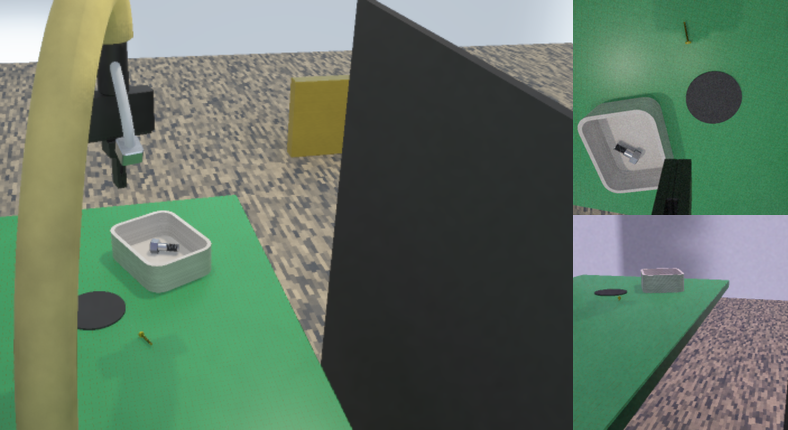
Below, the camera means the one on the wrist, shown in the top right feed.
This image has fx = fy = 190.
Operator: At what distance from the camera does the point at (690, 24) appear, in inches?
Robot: roughly 12.2 in
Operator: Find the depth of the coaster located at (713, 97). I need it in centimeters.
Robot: roughly 35.4 cm
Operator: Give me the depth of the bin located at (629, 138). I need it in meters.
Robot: roughly 0.405 m
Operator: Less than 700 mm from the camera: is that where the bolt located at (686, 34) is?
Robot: yes
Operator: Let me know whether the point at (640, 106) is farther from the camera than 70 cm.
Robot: no
